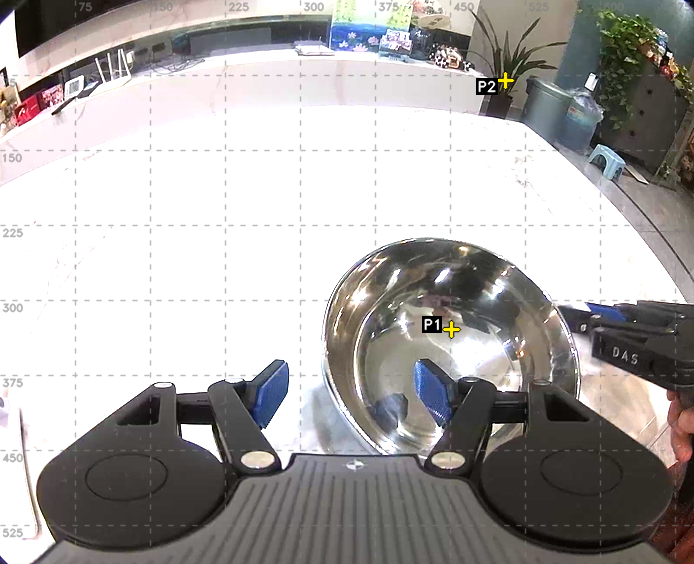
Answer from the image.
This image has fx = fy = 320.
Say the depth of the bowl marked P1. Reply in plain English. The camera is separated from the bowl marked P1 by 17.3cm.
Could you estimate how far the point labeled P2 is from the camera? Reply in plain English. The distance between the camera and the point labeled P2 comes out to 129.3cm.
